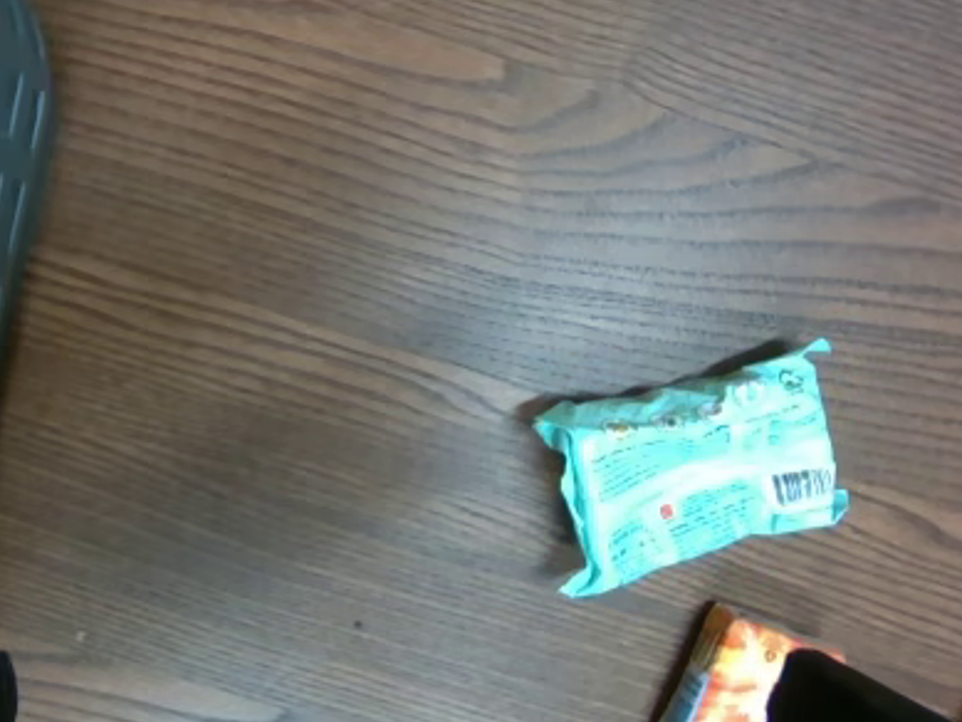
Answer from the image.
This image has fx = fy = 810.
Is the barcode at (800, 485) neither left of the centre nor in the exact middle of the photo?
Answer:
yes
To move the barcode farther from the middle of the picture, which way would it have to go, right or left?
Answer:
right
